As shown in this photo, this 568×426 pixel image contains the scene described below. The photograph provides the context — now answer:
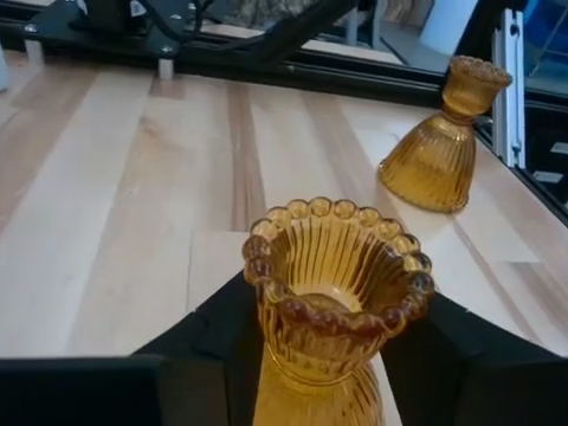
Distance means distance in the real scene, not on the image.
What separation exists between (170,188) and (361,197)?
0.131 m

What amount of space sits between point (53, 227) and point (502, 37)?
42.2 centimetres

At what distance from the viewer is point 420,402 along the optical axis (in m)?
0.074

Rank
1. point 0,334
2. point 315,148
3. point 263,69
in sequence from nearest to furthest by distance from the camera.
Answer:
point 0,334 → point 315,148 → point 263,69

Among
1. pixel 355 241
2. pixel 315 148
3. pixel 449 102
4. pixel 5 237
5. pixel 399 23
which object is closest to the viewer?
pixel 355 241

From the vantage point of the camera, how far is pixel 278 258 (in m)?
0.093

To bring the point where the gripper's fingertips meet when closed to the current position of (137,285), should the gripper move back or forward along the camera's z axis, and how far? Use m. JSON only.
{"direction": "forward", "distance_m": 0.072}

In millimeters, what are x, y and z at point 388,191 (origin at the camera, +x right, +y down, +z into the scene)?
(79, -17, 289)

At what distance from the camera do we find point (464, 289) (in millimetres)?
222

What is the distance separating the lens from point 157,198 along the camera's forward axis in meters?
0.233

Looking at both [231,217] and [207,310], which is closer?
[207,310]

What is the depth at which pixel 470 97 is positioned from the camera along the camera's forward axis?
0.820 feet

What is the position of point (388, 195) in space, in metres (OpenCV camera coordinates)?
(0.077, -0.013, 0.283)

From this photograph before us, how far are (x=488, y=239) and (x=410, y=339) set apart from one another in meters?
0.221

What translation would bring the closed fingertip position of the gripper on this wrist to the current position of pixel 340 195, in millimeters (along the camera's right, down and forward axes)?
(29, -32, 161)

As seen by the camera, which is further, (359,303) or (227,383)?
(359,303)

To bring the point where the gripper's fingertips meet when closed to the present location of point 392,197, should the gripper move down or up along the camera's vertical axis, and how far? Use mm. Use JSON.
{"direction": "up", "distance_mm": 32}

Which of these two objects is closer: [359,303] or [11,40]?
[359,303]

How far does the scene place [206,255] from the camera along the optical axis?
20.4cm

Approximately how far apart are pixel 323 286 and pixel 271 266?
25mm

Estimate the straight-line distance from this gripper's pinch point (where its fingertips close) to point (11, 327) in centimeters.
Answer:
13.2

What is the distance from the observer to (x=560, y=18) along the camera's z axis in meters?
3.244

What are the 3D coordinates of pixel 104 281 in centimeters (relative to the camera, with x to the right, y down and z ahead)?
(-8.4, 3.2, 17.9)

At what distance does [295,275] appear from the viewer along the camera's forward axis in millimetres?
101

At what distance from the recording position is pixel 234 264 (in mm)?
202

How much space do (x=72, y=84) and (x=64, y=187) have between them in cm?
14.5
